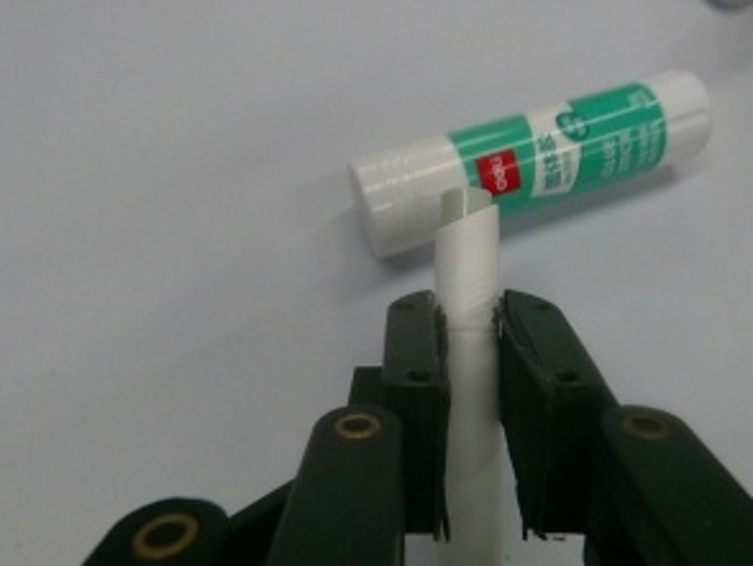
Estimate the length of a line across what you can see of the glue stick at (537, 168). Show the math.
True span ≈ 2.6 cm
Edges: (520, 112), (549, 208)
Span in the image = √((549 − 520)² + (208 − 112)²) = 100 px
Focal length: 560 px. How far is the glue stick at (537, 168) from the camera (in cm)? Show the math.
Distance = focal length × true span ÷ span in the image = 560 × 2.6 ÷ 100 = 14.6 cm
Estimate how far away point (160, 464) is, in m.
0.131
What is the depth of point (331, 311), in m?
0.147
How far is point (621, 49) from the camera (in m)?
0.185
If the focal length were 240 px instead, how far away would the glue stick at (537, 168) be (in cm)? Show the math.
Distance = focal length × true span ÷ span in the image = 240 × 2.6 ÷ 100 = 6.2 cm
